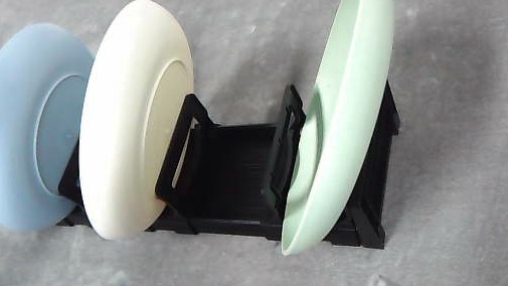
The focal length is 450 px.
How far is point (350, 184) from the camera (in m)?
0.247
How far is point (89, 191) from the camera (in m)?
0.307
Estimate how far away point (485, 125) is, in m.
0.363
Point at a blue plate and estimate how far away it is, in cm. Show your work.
Location: (31, 101)
Edge pixels: (16, 230), (41, 24)
Apparent span = sqrt((41 - 16)**2 + (230 - 24)**2) = 208 px
Physical span ~ 18.5 cm
Distance from the camera = focal length * physical span / apparent span = 450 * 18.5 / 208 = 40.0 cm
